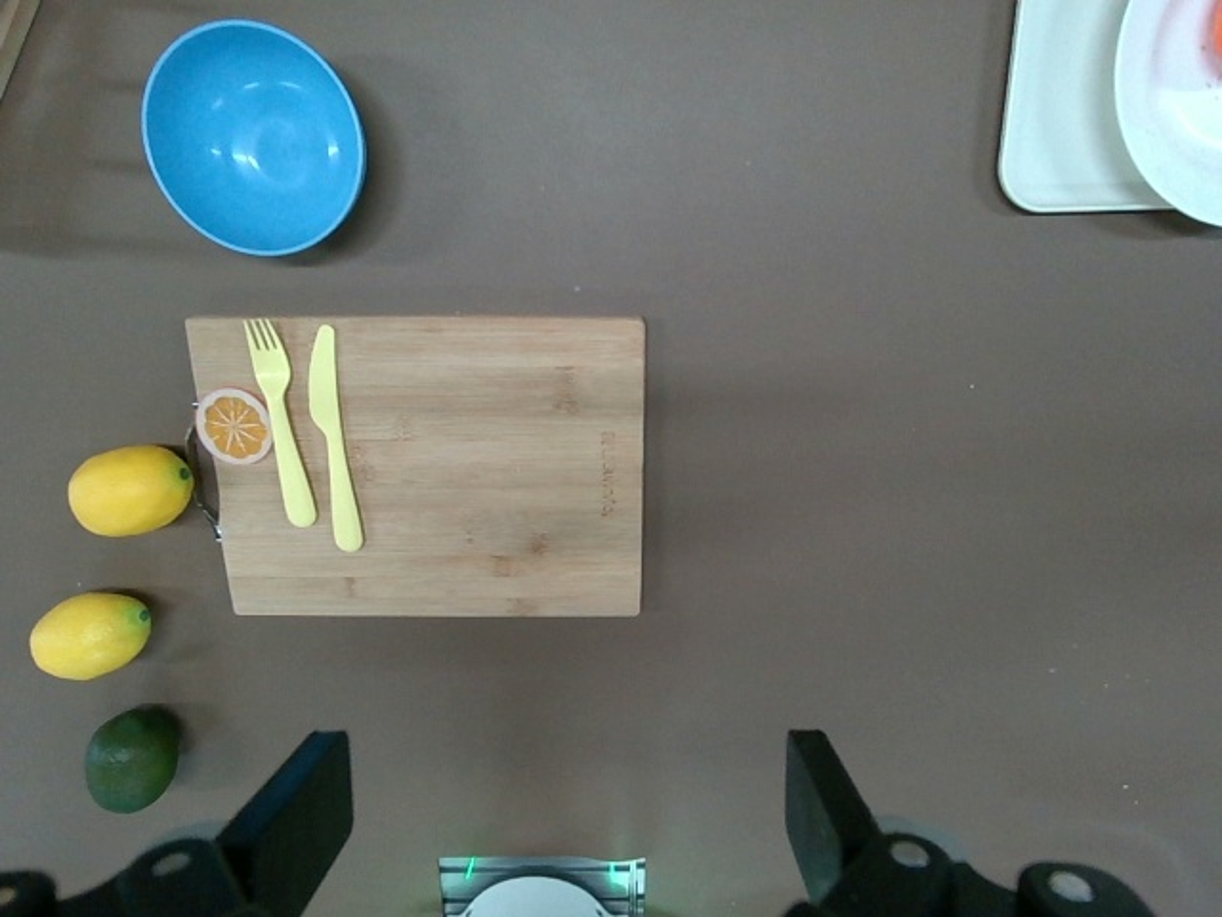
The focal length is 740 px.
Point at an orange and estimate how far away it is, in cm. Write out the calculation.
Location: (231, 419)
Edge pixels: (232, 388), (232, 463)
Span in pixels = 463 − 388 = 75 px
Physical span ≈ 5.6 cm
Distance from the camera = focal length × physical span ÷ span in pixels = 740 × 5.6 ÷ 75 = 55.3 cm
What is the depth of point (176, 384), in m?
0.549
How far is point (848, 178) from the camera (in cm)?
51.6
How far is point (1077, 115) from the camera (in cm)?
50.3
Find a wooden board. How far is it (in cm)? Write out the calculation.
Location: (493, 430)
Edge pixels: (216, 467), (642, 467)
Span in pixels = 642 − 216 = 426 px
Physical span ≈ 32.2 cm
Distance from the camera = focal length × physical span ÷ span in pixels = 740 × 32.2 ÷ 426 = 55.9 cm
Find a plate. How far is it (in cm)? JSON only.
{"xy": [1169, 62], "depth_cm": 49.4}
